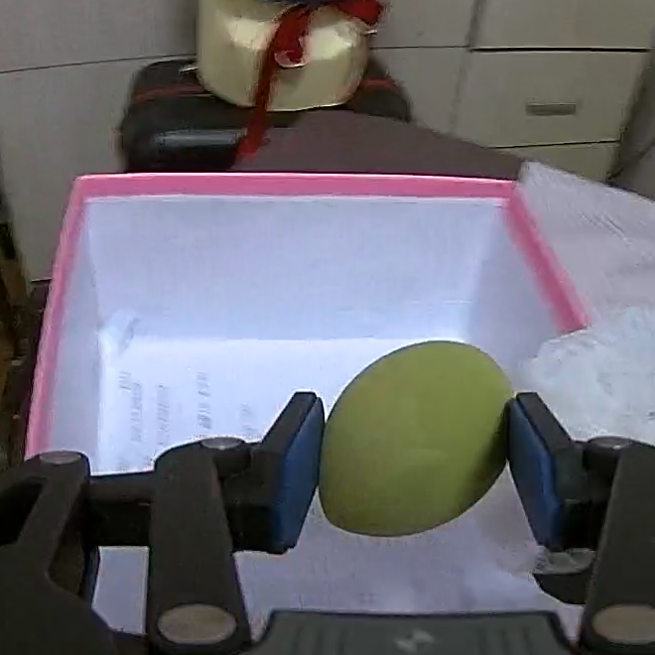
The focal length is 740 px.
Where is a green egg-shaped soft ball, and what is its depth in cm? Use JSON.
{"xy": [414, 438], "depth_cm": 13.9}
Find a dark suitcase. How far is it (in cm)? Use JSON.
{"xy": [172, 128], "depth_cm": 79.4}
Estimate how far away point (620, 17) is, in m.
1.126
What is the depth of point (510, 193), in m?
0.349
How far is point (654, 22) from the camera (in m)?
1.151
